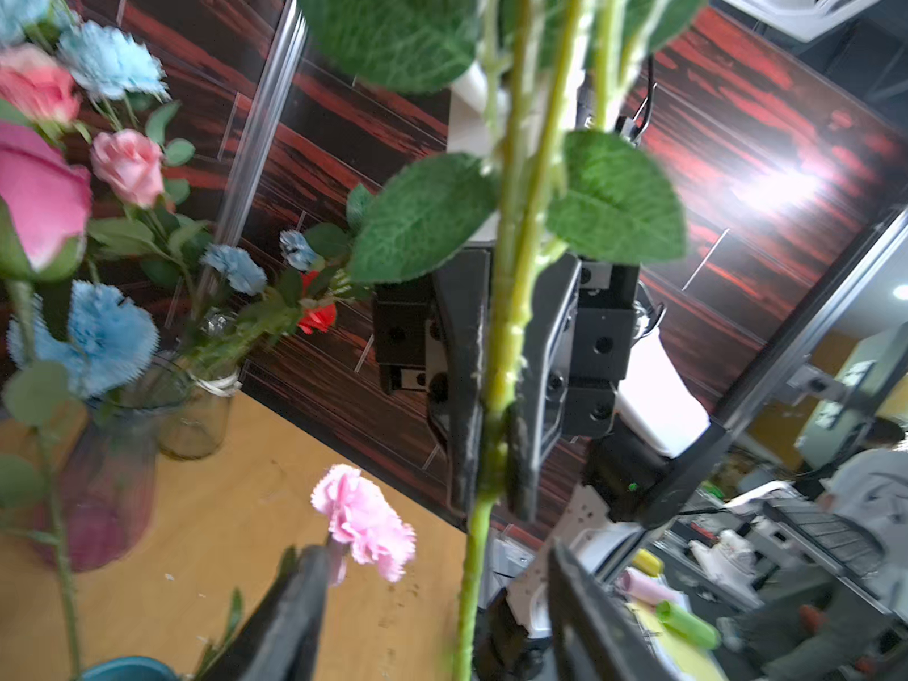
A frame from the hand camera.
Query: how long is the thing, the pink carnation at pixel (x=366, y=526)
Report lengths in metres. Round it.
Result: 0.06m
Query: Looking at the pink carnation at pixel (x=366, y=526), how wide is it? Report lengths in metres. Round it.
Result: 0.03m
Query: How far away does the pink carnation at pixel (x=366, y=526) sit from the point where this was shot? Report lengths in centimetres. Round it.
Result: 20cm
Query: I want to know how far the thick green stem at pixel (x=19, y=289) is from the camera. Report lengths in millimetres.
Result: 158mm
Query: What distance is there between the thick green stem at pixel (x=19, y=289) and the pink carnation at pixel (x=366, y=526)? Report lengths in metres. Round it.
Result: 0.18m
